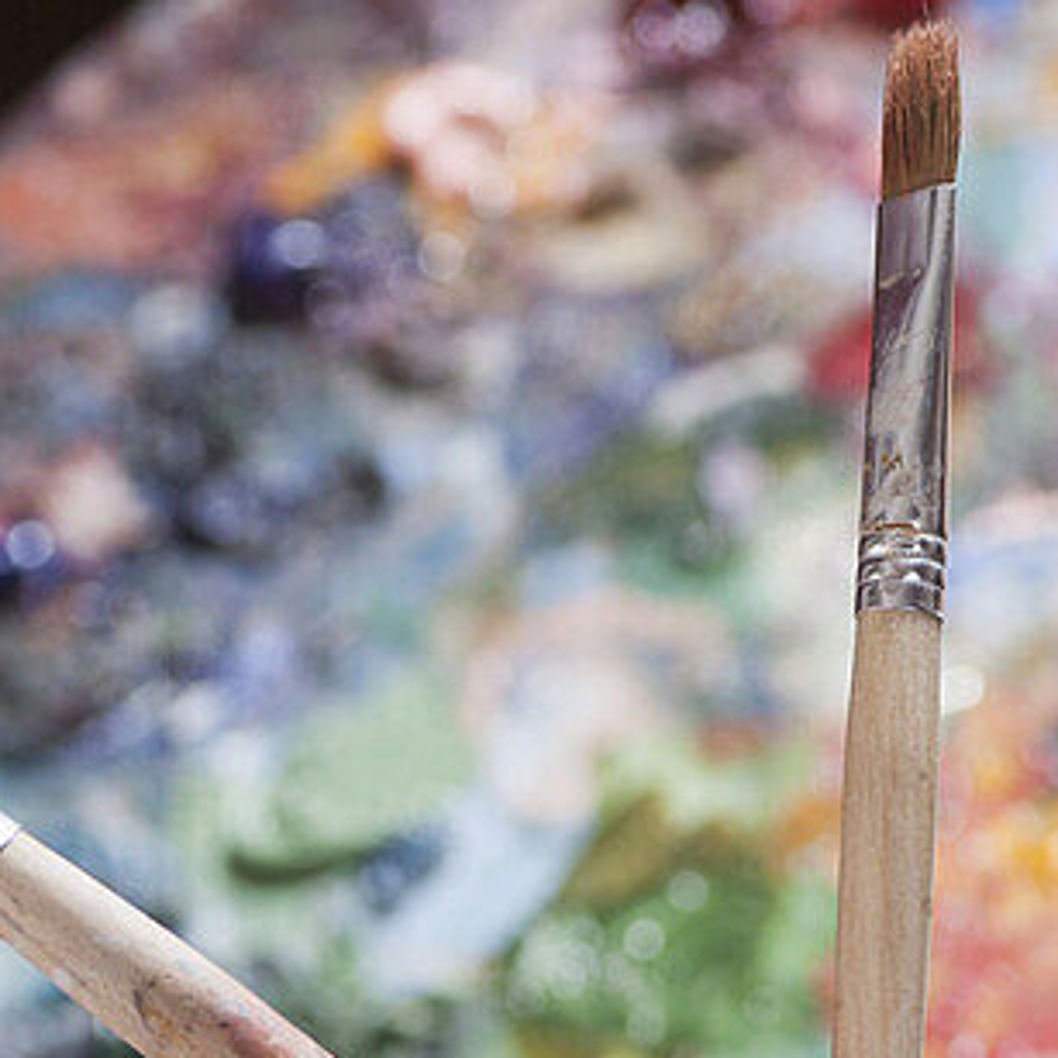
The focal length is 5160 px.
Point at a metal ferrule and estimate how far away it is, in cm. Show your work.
Location: (911, 408)
Edges: (904, 608), (918, 187)
Span in pixels = sqrt((918 - 904)**2 + (608 - 187)**2) = 421 px
Actual span ~ 4.4 cm
Depth = focal length * actual span / span in pixels = 5160 * 4.4 / 421 = 53.9 cm
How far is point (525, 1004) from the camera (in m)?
0.757
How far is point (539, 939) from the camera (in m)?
0.763
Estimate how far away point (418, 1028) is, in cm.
75.5
